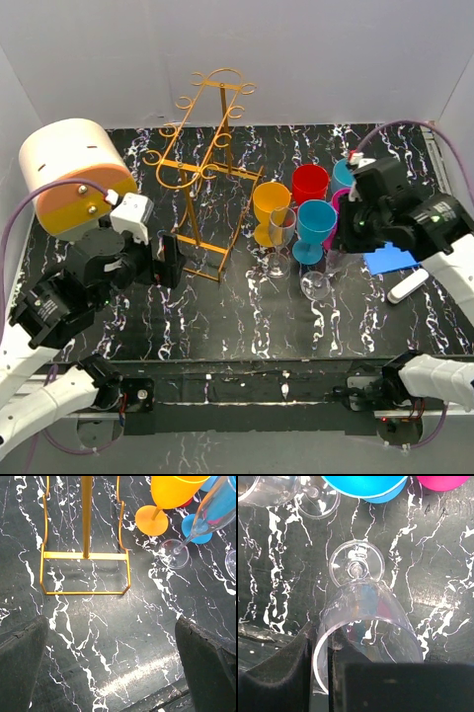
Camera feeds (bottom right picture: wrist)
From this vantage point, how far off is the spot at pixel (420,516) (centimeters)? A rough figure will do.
Around 35 cm.
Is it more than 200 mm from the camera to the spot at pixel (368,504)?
yes
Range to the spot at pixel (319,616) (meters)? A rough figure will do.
It's about 0.40 m away.
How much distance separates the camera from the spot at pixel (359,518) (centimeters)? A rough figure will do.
About 36 cm from the camera.
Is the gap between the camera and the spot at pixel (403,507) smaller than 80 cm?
yes
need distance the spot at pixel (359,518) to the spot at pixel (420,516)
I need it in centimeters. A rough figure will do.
roughly 8 cm
